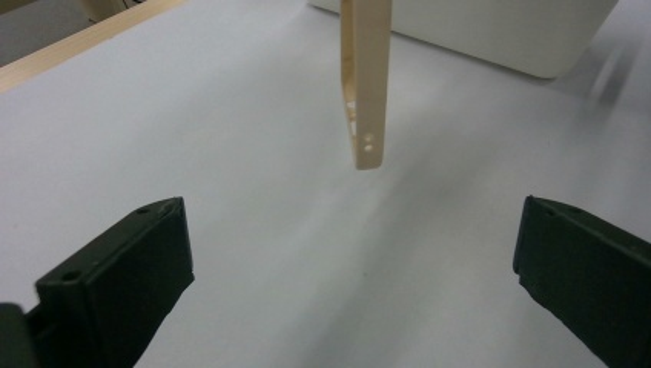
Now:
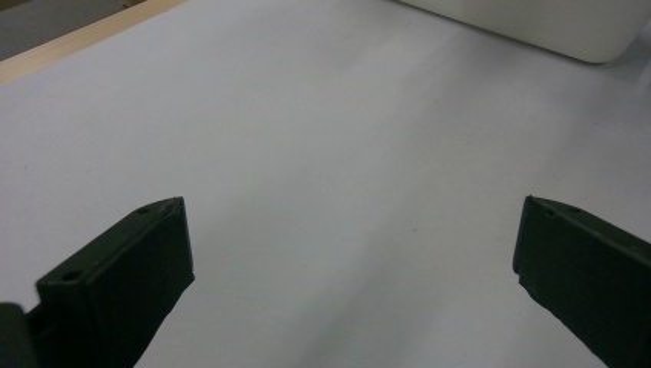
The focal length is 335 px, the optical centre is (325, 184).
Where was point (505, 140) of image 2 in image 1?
[458, 165]
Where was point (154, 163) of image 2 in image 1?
[88, 211]
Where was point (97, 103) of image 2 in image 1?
[29, 145]
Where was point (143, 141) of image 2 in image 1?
[77, 187]
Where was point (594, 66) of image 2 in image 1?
[546, 81]
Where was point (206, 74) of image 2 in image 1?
[149, 106]
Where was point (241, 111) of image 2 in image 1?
[185, 146]
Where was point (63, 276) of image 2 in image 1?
on the gripper
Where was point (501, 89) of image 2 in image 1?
[454, 109]
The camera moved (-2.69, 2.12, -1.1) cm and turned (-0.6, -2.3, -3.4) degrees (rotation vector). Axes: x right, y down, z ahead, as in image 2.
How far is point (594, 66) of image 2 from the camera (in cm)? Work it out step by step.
Match in image 1: (546, 81)
Lens distortion: small
With the camera's turn undone = (546, 81) rotated by (0.6, 2.3, 3.4) degrees = (573, 88)
Parallax in y = 88 - 66 = 22 px
Pixels from centre = 88 - 184 = -96 px
Depth = (focal length * move down - pixels from centre * move ahead) / parallax = (335 * 2.12 - (-96) * (-1.1)) / 22 = (710.2 - 105.6) / 22 = 604.6 / 22 = 27.5 cm
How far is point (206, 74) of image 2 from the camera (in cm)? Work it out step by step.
Match in image 1: (149, 106)
Lens distortion: small
With the camera's turn undone = (149, 106) rotated by (0.6, 2.3, 3.4) degrees = (170, 94)
Parallax in x = 170 - 206 = -36 px
Pixels from centre = 170 - 325 = -155 px
Depth = (focal length * move right - pixels from centre * move ahead) / parallax = (335 * (-2.69) - (-155) * (-1.1)) / (-36) = (-901.15 - 170.5) / (-36) = -1071.65 / (-36) = 29.8 cm
